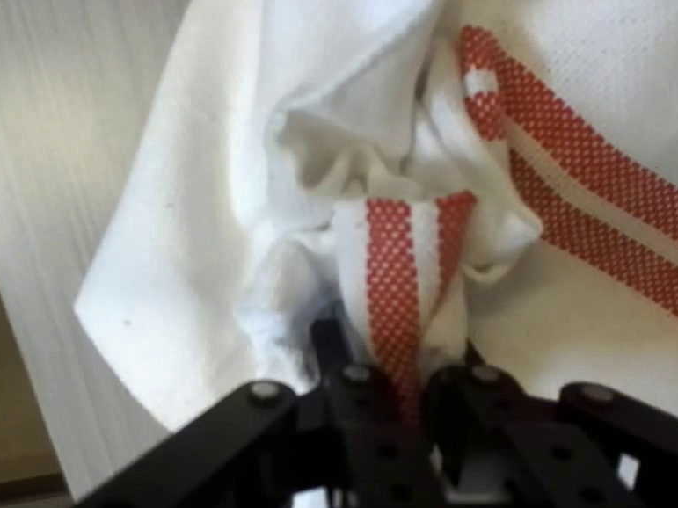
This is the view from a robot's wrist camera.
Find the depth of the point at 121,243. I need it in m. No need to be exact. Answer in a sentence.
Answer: In this image, the depth of the point at 121,243 is roughly 0.16 meters.
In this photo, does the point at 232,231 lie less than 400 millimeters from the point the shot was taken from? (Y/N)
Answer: Y.
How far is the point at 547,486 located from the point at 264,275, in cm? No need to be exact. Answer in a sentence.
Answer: The Euclidean distance from the point at 547,486 to the point at 264,275 measures 8 centimeters.
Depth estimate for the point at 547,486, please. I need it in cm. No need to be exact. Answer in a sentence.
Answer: The point at 547,486 appears at a camera distance of 9 centimeters.
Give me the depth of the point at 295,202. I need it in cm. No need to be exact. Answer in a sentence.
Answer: Seen from the camera, the point at 295,202 lies at a depth of 15 centimeters.
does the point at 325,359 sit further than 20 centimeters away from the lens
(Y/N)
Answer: N.
